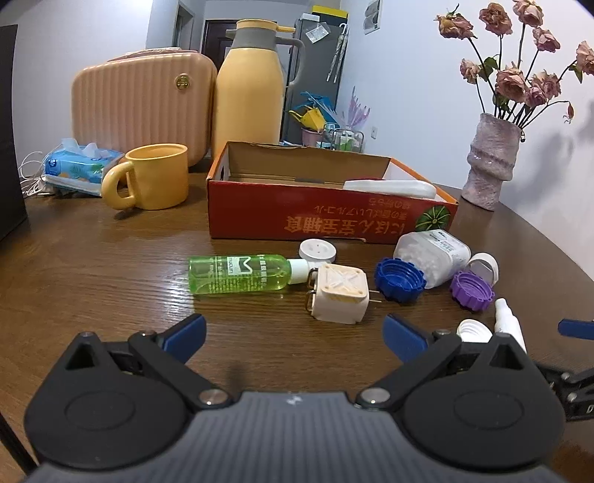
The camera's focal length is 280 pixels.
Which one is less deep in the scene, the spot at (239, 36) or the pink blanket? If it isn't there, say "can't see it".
can't see it
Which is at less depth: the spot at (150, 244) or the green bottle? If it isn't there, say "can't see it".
The green bottle
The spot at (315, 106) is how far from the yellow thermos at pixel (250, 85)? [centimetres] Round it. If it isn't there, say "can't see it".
231 centimeters
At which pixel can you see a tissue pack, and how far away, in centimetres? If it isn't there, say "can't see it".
(80, 167), 33 centimeters
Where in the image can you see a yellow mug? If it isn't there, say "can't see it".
(150, 181)
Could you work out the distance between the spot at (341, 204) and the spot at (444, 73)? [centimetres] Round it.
121 centimeters
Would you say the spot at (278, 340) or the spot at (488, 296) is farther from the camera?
The spot at (488, 296)
